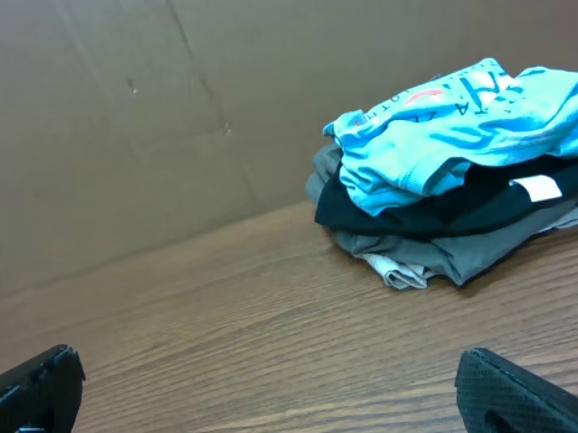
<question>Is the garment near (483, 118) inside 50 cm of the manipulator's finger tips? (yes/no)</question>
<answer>Yes</answer>
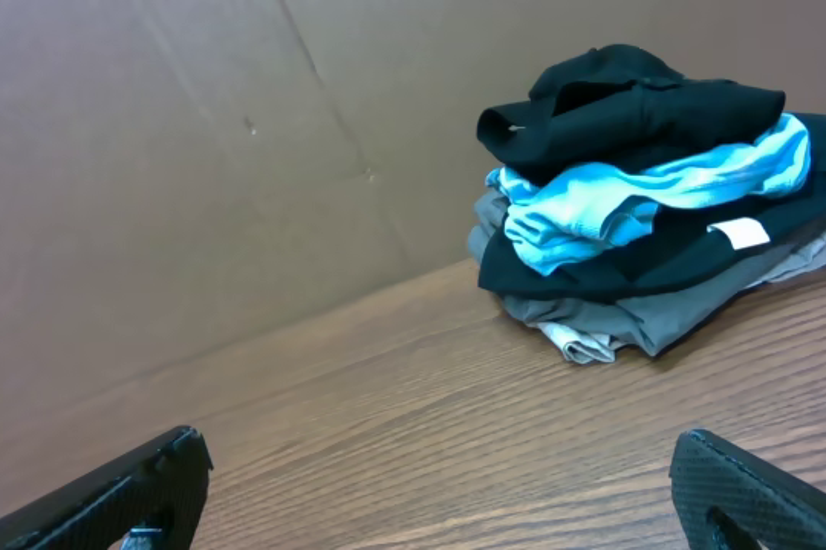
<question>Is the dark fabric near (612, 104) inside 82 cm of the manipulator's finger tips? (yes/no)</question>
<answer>Yes</answer>
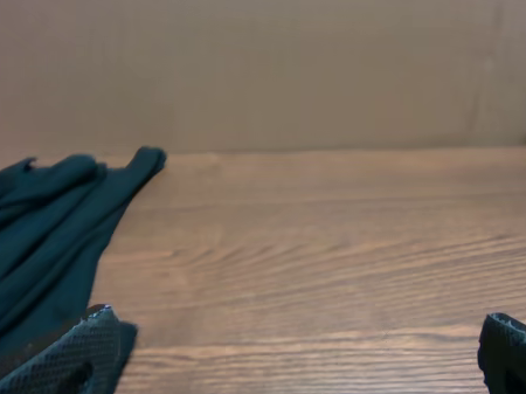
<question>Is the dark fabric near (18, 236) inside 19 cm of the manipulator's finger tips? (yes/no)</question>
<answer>No</answer>
